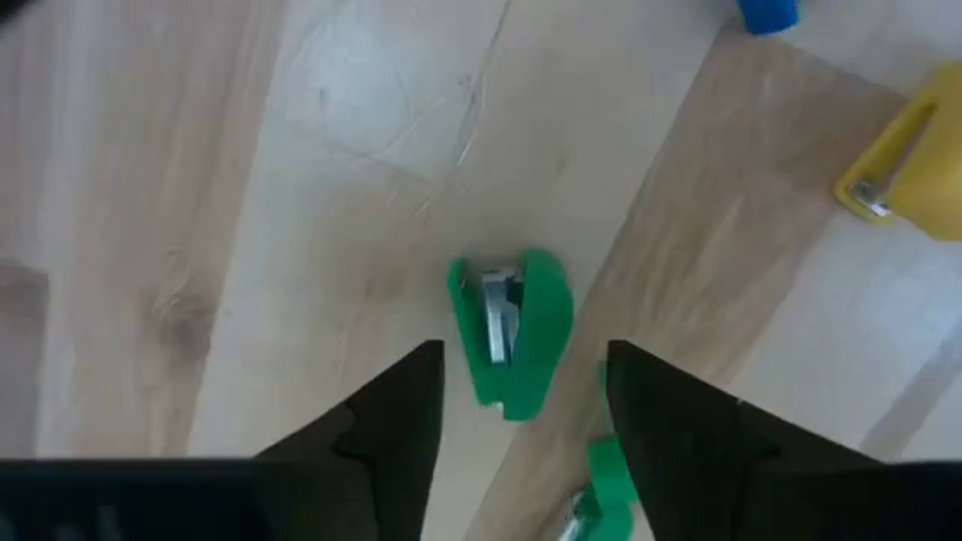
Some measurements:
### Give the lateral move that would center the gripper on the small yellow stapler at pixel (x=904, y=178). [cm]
7.1 to the right

